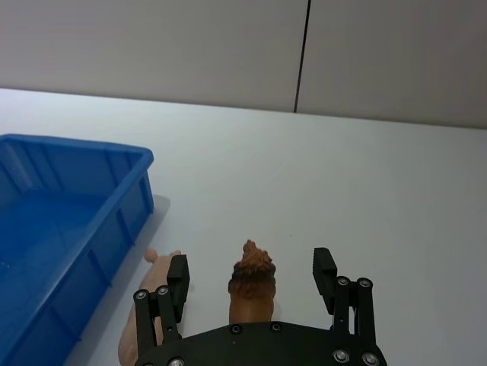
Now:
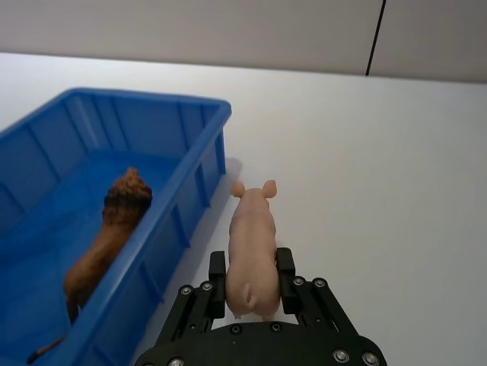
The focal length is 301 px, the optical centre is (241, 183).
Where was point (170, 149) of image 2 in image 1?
[101, 189]
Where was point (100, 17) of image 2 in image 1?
[40, 52]
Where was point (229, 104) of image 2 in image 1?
[151, 152]
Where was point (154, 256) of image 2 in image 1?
[68, 301]
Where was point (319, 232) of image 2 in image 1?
[231, 265]
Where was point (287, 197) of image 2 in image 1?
[207, 233]
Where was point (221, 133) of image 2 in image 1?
[144, 178]
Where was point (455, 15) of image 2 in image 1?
[360, 65]
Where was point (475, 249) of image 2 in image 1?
[357, 275]
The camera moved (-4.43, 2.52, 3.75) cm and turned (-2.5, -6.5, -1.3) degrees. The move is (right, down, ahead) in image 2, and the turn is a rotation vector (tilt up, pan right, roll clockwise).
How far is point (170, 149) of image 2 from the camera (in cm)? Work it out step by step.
Same point in image 1: (101, 189)
Lens distortion: small
Without the rotation = (101, 189) rotated by (2.5, 6.5, 1.3) degrees = (141, 173)
Shift in x = 141 - 170 = -29 px
Pixels from centre = 141 - 241 = -100 px
Depth = (focal length * move right - pixels from centre * move ahead) / shift = (301 * (-4.43) - (-100) * 3.75) / (-29) = (-1333.43 - (-375)) / (-29) = -958.43 / (-29) = 33.0 cm
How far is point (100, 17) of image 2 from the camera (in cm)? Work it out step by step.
Same point in image 1: (40, 52)
Lens distortion: small
Without the rotation = (40, 52) rotated by (2.5, 6.5, 1.3) degrees = (86, 41)
Shift in y = 41 - 17 = 24 px
Pixels from centre = 41 - 183 = -142 px
Depth = (focal length * move down - pixels from centre * move ahead) / shift = (301 * 2.52 - (-142) * 3.75) / 24 = (758.52 - (-532.5)) / 24 = 1291.02 / 24 = 53.8 cm
